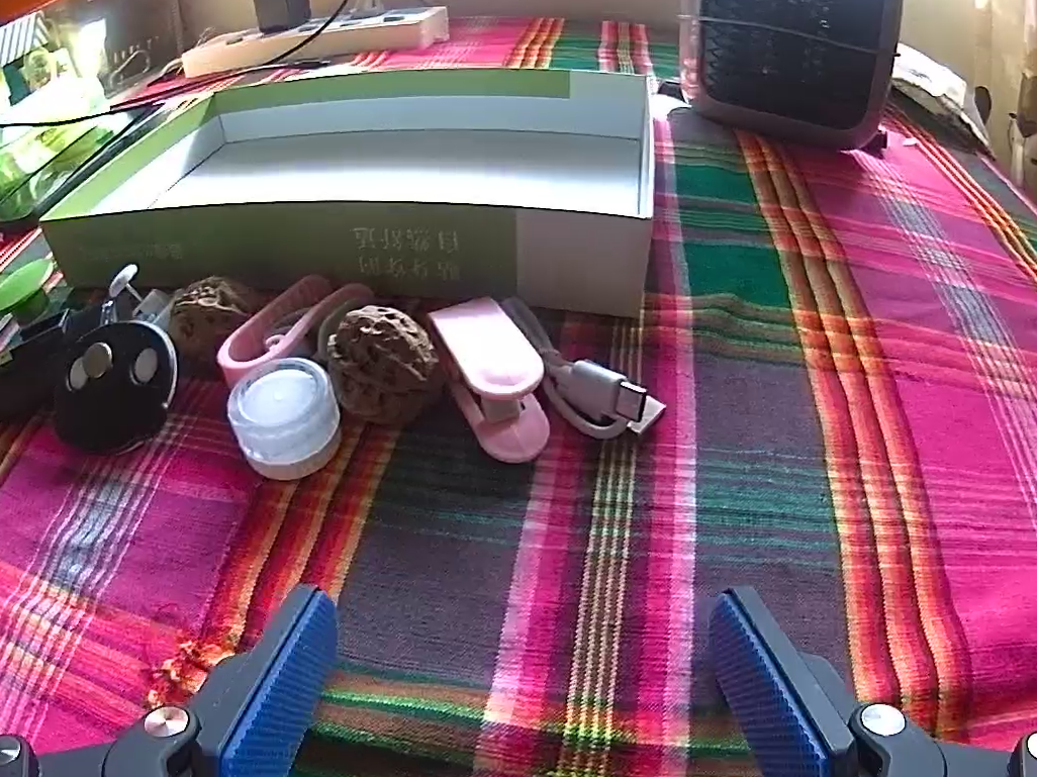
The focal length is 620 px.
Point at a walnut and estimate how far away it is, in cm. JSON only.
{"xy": [383, 365], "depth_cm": 14.5}
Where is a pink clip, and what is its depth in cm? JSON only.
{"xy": [496, 365], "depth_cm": 14.1}
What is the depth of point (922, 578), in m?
0.125
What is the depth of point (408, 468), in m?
0.153
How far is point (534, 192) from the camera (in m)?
0.240
